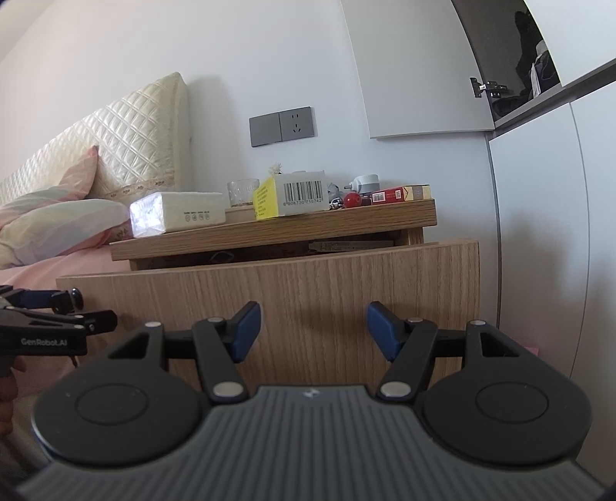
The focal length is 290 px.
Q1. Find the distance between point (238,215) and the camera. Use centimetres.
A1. 47.7 cm

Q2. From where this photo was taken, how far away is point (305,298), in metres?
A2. 0.153 m

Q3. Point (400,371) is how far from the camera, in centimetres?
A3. 6.4 cm

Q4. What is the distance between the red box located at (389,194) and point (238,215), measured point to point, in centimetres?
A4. 25.0 cm

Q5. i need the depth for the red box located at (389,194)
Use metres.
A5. 0.395 m

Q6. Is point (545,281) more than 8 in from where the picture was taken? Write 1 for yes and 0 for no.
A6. 1

